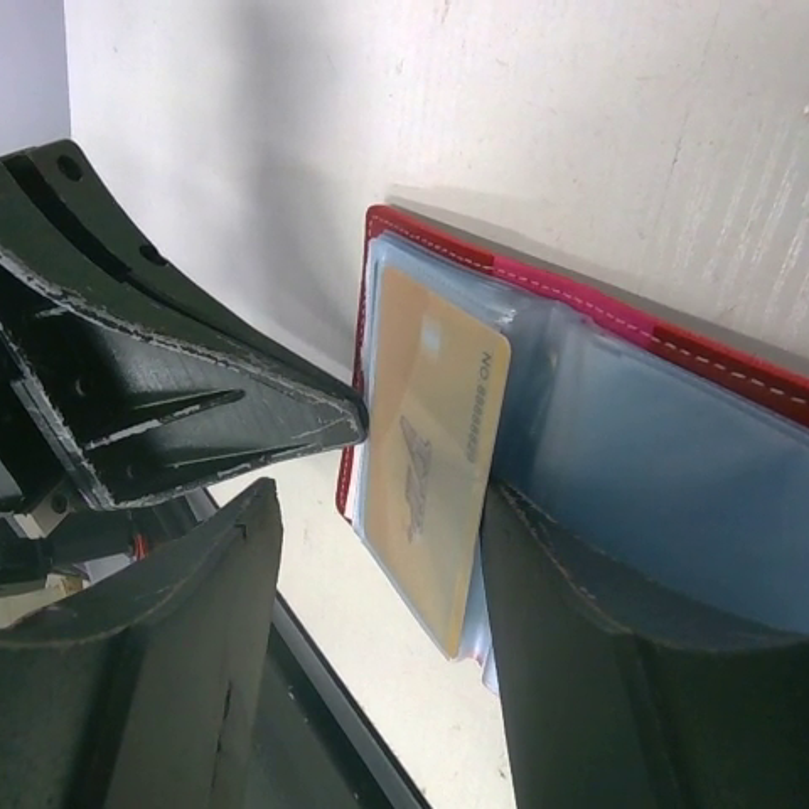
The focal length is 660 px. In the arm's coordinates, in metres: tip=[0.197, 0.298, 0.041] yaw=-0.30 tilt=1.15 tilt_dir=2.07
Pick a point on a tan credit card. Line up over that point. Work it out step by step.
Tan credit card: pixel (442, 361)
Going straight down, the gripper lands at: (433, 480)
Error right in the picture ~ 0.004 m
Error up in the picture ~ 0.028 m
Picture right, in the arm's axes = (cos(yaw), sin(yaw)) = (cos(-0.30), sin(-0.30)) = (0.955, -0.296)
Picture up, in the arm's axes = (-sin(yaw), cos(yaw)) = (0.296, 0.955)
Move = error right * picture right + error up * picture up = 0.004 * (0.955, -0.296) + 0.028 * (0.296, 0.955) = (0.012, 0.026) m
Target = tip + move = (0.197, 0.298) + (0.012, 0.026) = (0.209, 0.324) m
Length of the move = sqrt(0.012**2 + 0.026**2) = 0.029 m
Lined up already (within 0.02 m)? 0.029 >= 0.02, so no
